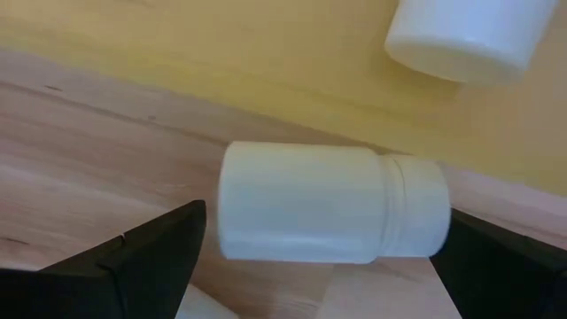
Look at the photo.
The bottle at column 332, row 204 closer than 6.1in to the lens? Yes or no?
Yes
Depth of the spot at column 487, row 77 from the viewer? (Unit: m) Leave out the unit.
0.088
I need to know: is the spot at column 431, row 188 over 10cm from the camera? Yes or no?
No
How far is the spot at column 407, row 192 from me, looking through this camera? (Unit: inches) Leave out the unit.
3.4
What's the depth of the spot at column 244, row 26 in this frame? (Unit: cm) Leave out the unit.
10.8
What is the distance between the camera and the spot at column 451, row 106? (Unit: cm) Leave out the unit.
11.6
